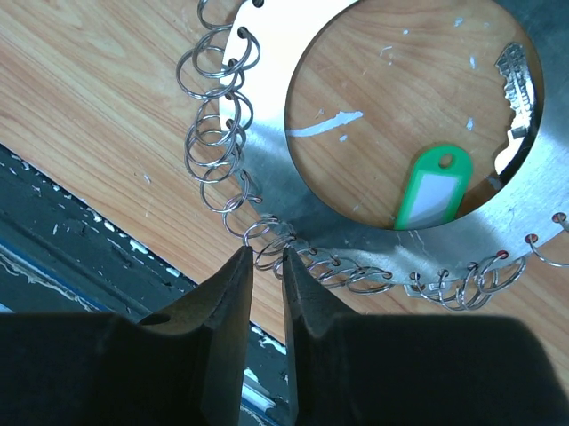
Please tell me the depth of the green tag at (x=441, y=175) as seen from the camera. I need it in mm. Reply in plain English.
The green tag at (x=441, y=175) sits 135 millimeters from the camera.
What width must the gripper clear to close on the green tag at (x=441, y=175) in mm? Reply in plain English.
Width-wise, the green tag at (x=441, y=175) comes in at 22 millimeters.
real length of the green tag at (x=441, y=175) in mm? Reply in plain English.
The real-world length of the green tag at (x=441, y=175) comes to approximately 35 millimeters.
